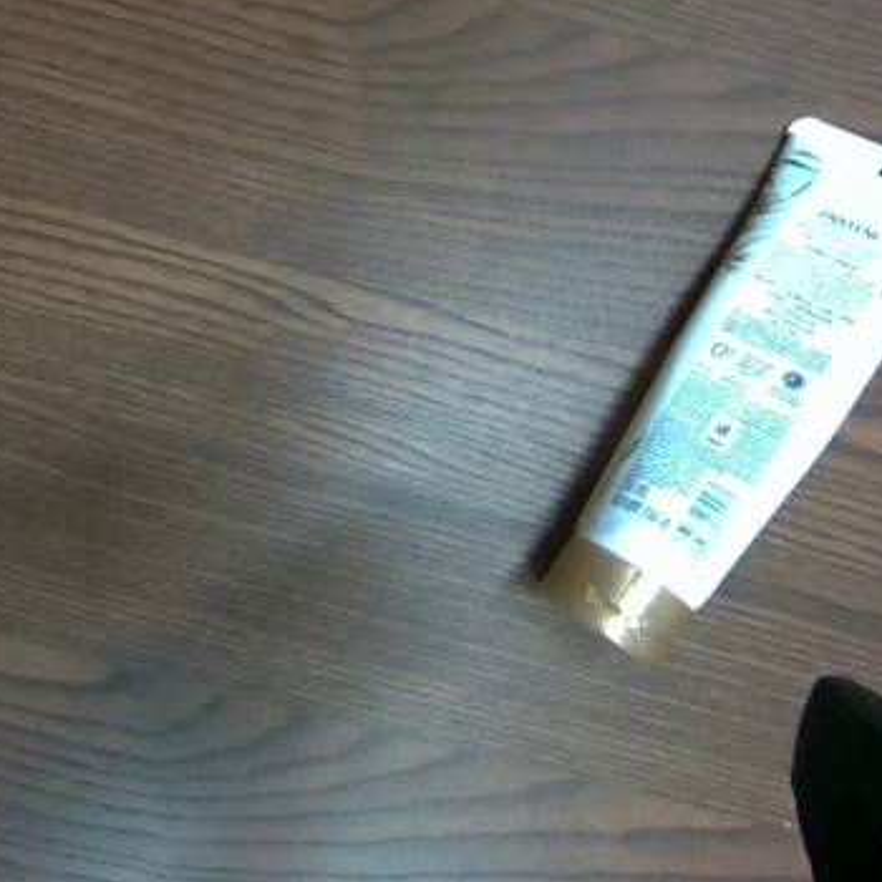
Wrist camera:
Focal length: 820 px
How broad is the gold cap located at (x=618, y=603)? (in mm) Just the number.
24
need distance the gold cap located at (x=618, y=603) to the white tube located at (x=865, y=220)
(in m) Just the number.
0.164
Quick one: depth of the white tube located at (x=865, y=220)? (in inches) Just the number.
11.4
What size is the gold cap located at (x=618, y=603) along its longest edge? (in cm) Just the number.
4.7
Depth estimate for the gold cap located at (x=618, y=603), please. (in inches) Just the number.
10.6
